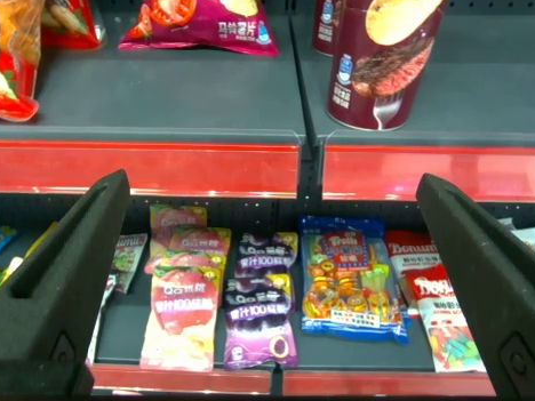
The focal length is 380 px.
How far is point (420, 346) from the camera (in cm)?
56.9
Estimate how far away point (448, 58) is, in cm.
38.7
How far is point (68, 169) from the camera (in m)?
0.28
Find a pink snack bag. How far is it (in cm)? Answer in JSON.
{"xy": [188, 17], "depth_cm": 36.8}
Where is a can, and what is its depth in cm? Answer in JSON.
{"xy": [391, 17], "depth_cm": 23.2}
